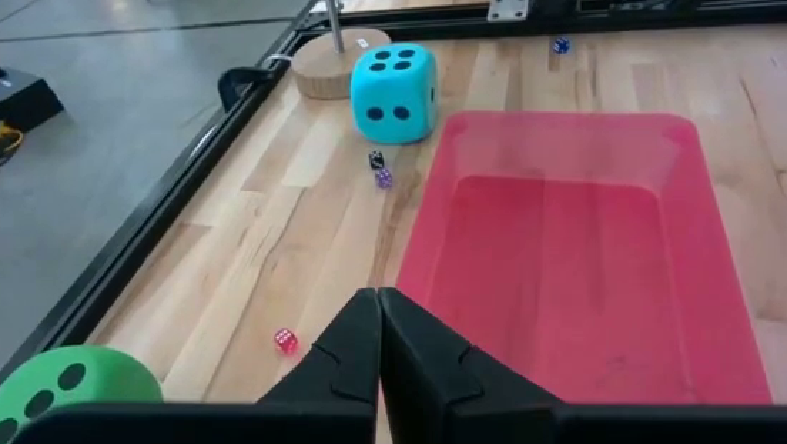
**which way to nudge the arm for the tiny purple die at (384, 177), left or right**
Right.

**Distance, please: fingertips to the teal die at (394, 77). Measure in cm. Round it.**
39 cm.

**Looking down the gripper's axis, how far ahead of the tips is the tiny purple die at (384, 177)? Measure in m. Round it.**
0.35 m.

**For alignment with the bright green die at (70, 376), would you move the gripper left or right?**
Left.

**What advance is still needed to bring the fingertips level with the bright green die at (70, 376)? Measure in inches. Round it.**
5 in.

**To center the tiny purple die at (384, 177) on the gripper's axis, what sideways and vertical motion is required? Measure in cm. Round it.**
Right: 4 cm, then down: 6 cm.

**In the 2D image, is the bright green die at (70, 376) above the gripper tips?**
No.

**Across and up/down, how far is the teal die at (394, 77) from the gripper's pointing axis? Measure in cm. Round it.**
Right: 5 cm, then up: 4 cm.

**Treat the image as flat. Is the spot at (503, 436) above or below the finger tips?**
Below.

